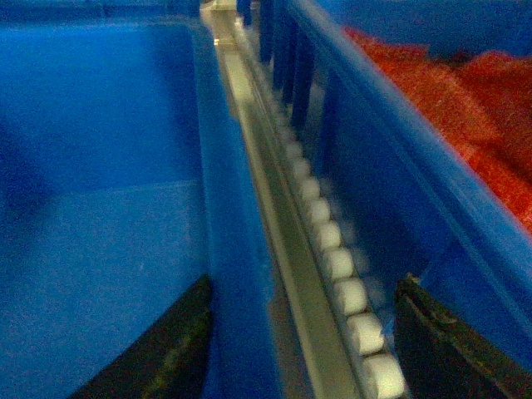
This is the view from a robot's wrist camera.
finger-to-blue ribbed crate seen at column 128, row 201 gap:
27.3 centimeters.
